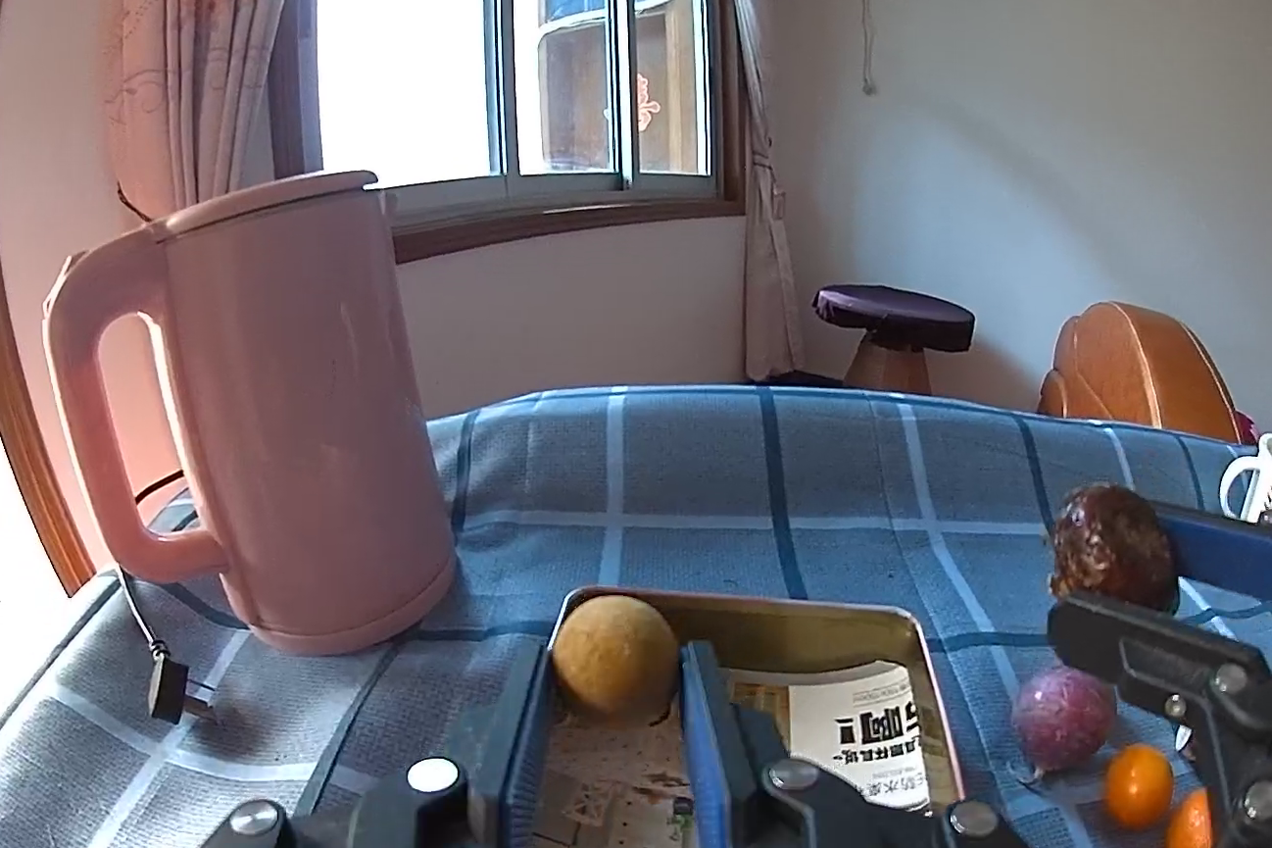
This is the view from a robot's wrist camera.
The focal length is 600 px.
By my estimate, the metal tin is 0.217 metres from the camera.
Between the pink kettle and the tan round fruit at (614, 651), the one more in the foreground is the tan round fruit.
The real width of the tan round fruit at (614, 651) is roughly 0.024 metres.
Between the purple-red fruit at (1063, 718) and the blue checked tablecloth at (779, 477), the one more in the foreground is the purple-red fruit.
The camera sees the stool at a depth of 1.807 metres.
